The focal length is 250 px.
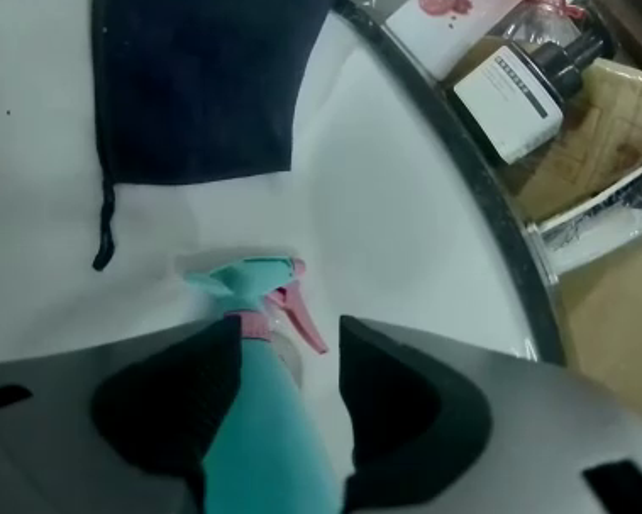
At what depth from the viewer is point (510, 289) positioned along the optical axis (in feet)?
0.487

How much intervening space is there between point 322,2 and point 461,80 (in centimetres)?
11.8

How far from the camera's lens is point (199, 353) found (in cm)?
7.3

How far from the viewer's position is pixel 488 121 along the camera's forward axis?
148mm

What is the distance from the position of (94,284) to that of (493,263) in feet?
0.770

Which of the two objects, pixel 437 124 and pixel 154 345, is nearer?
pixel 154 345

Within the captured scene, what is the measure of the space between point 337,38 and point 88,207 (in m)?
0.221

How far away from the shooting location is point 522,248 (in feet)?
0.453

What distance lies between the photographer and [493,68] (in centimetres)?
13.1

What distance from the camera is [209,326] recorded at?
9.1 cm

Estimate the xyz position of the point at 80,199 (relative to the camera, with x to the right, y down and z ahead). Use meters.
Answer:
(-0.127, -0.024, 0.099)

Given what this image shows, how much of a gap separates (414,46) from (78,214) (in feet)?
0.909

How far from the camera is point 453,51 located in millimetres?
160

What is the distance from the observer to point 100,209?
0.108m

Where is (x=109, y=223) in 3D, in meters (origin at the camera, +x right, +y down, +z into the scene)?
(-0.114, -0.013, 0.111)

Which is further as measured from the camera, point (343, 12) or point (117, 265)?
point (343, 12)

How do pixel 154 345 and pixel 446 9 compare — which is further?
pixel 446 9
